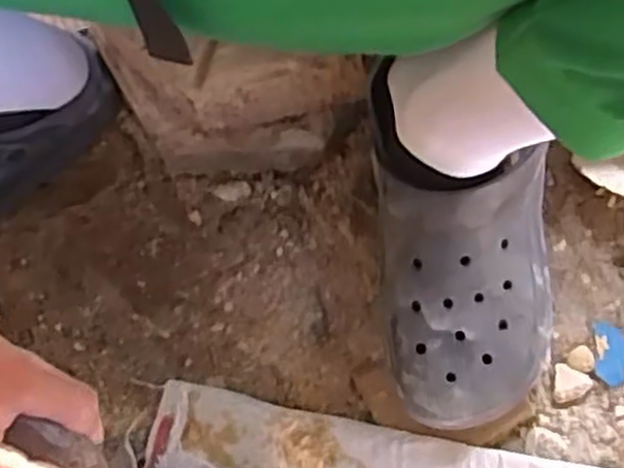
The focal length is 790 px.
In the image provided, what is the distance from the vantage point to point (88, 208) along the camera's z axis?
60.5cm

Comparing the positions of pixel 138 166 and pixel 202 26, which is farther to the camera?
pixel 138 166

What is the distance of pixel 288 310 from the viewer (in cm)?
56.9

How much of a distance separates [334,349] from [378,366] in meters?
0.04

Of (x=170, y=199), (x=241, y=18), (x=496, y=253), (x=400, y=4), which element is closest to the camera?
(x=400, y=4)

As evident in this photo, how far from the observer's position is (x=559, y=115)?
330mm

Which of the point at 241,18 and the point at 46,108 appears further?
the point at 46,108

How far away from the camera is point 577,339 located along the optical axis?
54.2 centimetres

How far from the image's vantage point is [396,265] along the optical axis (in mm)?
482

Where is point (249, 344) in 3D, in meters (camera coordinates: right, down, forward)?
(-0.044, 0.079, 0.569)

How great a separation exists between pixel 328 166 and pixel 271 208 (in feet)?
0.17

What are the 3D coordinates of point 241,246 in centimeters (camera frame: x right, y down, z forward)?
(-5.1, 1.0, 58.8)

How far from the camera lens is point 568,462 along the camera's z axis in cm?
48.7

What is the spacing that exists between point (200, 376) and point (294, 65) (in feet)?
0.74

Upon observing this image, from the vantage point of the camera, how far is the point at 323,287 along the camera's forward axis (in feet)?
1.87

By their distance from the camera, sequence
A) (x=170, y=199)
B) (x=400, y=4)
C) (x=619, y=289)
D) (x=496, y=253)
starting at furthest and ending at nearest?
(x=170, y=199) > (x=619, y=289) > (x=496, y=253) > (x=400, y=4)

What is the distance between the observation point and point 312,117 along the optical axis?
1.813 feet

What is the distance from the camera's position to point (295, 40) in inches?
15.15

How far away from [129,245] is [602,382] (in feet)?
1.16

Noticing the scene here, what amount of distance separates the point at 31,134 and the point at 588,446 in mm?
434

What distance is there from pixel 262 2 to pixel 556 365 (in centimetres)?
32.4

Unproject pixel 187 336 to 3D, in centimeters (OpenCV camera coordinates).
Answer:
(-8.9, 7.4, 57.8)

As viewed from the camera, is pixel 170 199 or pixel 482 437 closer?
pixel 482 437
